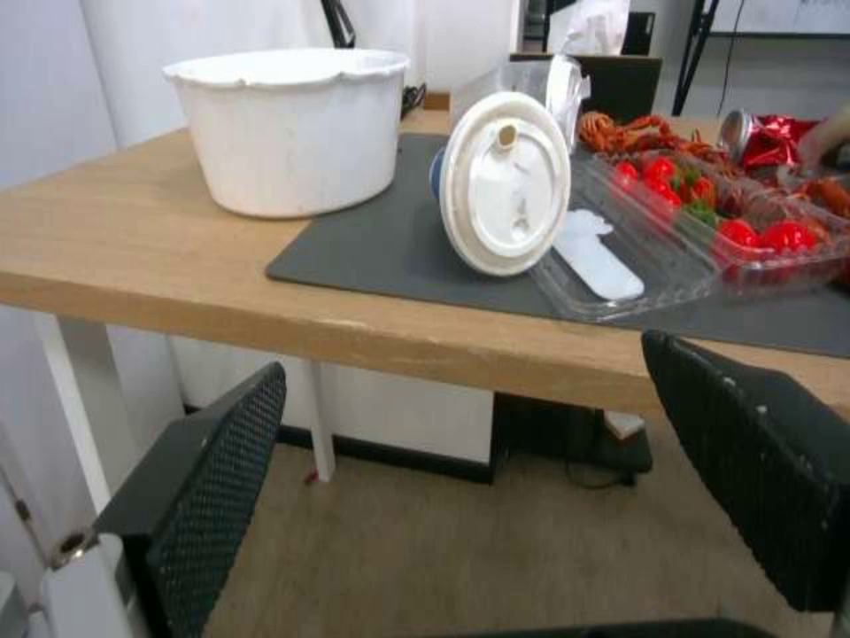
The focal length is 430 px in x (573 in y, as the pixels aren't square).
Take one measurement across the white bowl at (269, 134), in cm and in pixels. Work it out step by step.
Real size ≈ 18.2 cm
Edge pixels: (193, 139), (398, 126)
Apparent size = √((398 − 193)² + (139 − 126)²) = 205 px
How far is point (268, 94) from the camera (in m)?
0.33
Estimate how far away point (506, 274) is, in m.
0.29
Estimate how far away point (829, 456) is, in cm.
6.9
